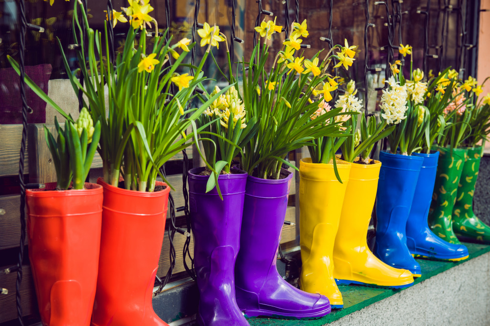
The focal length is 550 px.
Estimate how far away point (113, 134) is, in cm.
91.2
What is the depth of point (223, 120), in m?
1.024
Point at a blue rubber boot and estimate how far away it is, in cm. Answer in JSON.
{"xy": [395, 209], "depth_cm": 133.1}
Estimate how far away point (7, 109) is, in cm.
102.8
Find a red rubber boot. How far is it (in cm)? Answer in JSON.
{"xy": [64, 252], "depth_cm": 84.8}
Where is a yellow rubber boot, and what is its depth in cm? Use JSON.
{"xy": [320, 225], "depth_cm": 116.8}
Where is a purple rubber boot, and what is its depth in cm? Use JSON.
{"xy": [264, 257], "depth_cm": 109.2}
